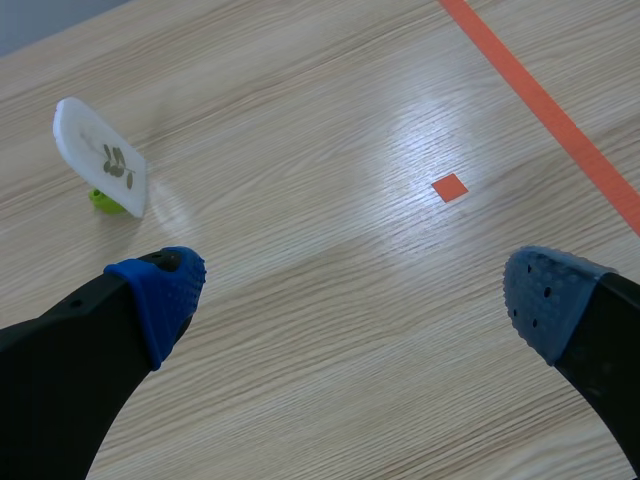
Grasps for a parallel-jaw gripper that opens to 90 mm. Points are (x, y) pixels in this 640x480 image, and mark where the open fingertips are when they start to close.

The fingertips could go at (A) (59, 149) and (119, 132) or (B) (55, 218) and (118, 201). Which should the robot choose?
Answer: A

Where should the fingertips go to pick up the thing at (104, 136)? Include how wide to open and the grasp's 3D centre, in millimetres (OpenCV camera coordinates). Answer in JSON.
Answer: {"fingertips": [[54, 170], [121, 120]], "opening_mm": 61, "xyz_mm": [-178, -77, 294]}

